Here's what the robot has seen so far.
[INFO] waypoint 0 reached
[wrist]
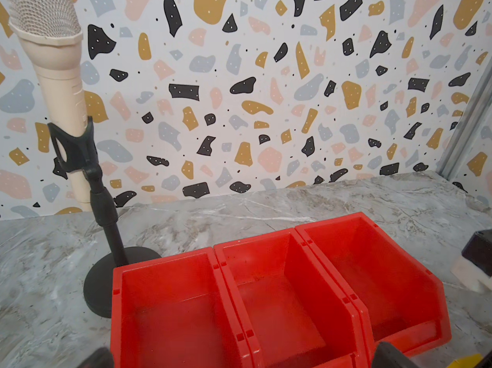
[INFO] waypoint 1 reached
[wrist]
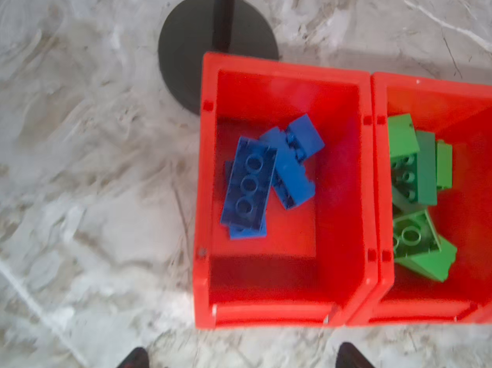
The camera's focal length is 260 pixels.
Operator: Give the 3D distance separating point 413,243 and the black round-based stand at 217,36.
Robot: Approximately 225 millimetres.
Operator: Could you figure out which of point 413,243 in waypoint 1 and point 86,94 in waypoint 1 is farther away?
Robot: Point 86,94 in waypoint 1.
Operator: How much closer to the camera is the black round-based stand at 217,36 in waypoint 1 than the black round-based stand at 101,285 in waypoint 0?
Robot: 119 millimetres.
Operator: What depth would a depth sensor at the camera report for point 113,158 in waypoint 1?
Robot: Approximately 237 millimetres.
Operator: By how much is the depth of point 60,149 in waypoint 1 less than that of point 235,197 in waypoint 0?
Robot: 341 millimetres.
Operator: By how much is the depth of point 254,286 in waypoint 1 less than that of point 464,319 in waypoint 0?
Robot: 121 millimetres.
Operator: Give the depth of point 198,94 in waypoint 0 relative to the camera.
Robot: Approximately 494 millimetres.
